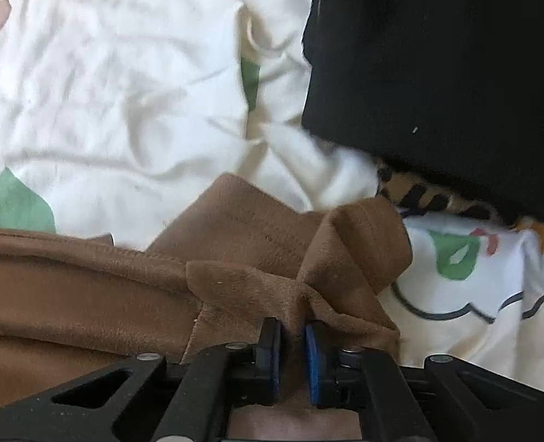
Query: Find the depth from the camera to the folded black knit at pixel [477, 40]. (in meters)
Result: 0.182 m
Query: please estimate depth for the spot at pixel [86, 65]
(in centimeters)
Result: 26.9 cm
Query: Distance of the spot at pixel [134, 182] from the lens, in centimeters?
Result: 22.9 cm
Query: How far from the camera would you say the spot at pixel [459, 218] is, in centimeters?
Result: 21.3 cm
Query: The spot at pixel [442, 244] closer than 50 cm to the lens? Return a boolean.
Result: true
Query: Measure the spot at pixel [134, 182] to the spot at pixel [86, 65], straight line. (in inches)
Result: 4.7 in
